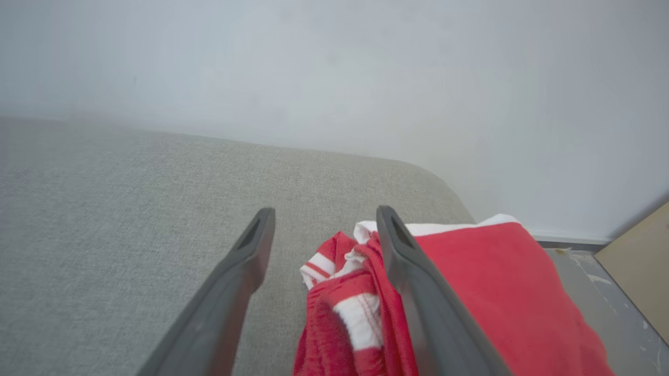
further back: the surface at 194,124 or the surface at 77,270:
surface at 194,124
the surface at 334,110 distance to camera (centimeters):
42
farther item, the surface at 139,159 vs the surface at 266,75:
surface at 266,75
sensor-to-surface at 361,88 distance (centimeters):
40
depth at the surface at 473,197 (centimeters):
58
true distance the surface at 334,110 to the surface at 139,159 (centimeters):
28
